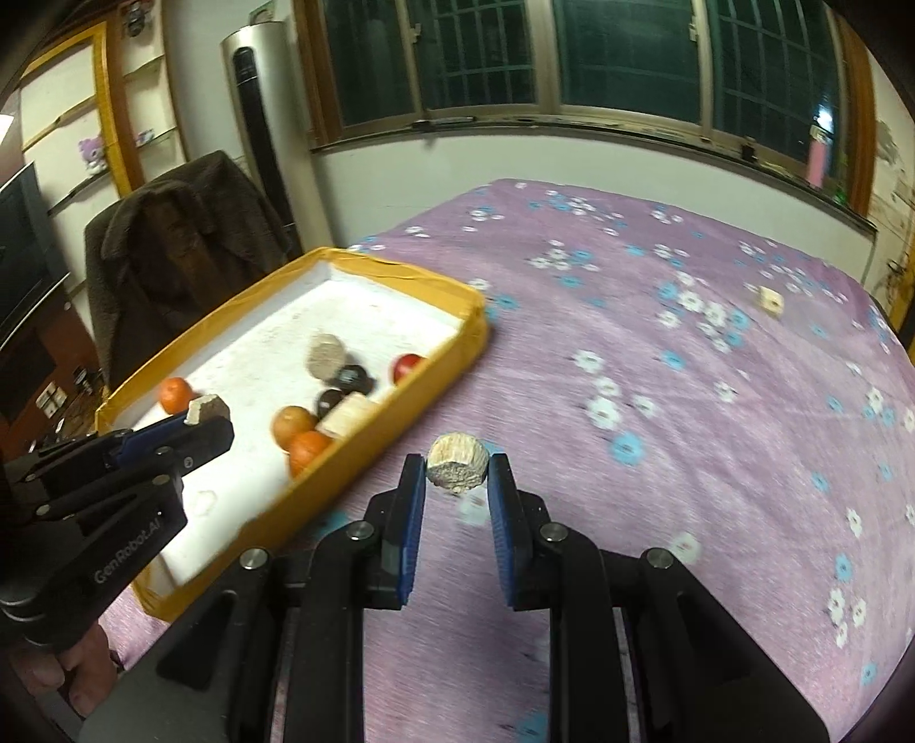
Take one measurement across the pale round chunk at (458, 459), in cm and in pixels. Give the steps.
Physical size ≈ 2.2 cm
Edge pixels: (444, 490), (471, 435)
Size in the image = √((471 - 444)² + (490 - 435)²) = 61 px
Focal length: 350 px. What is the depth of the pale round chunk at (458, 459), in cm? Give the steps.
Depth = focal length · physical size / size in the image = 350 · 2.2 / 61 = 12.6 cm
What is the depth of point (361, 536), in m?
0.075
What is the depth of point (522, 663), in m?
0.114
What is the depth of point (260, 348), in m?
0.289
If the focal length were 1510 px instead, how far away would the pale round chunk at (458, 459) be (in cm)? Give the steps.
Depth = focal length · physical size / size in the image = 1510 · 2.2 / 61 = 54.5 cm
